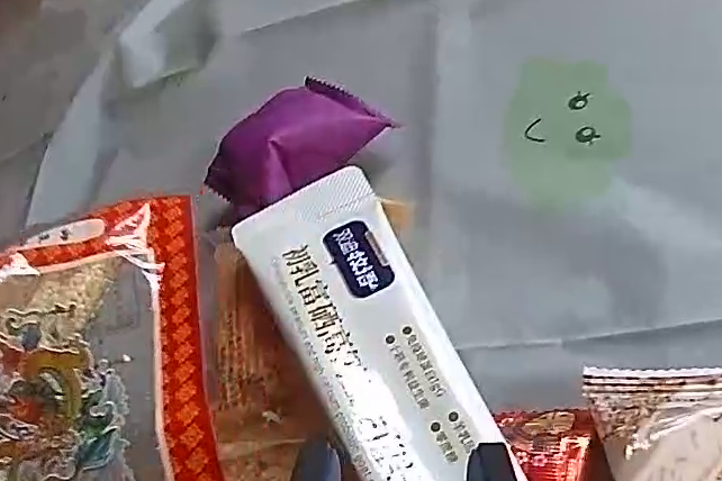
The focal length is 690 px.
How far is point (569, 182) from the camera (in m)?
0.211
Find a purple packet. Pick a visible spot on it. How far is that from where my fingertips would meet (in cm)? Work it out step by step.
Where the fingertips would meet: pixel (405, 468), depth: about 12.9 cm
Purple packet: pixel (300, 135), depth: about 23.8 cm
Ahead = object depth - fingertip depth = 23.8 - 12.9 = 10.9 cm
Right of the fingertips: about -3.6 cm
Down from the fingertips: about -8.7 cm
Straight-line distance = sqrt(ahead^2 + right^2 + down^2) = sqrt(10.9^2 + (-3.6)^2 + (-8.7)^2) = 14.4 cm
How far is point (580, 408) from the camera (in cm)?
17.9
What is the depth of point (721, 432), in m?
0.149
